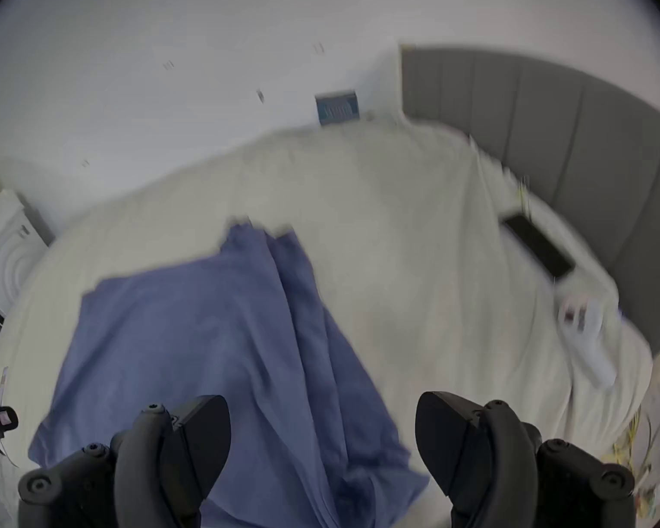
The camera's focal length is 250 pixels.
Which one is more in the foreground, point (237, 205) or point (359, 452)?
Point (359, 452), it seems.
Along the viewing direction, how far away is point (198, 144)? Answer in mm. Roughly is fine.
About 928 mm.
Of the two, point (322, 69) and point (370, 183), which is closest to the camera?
Point (370, 183) is in front.
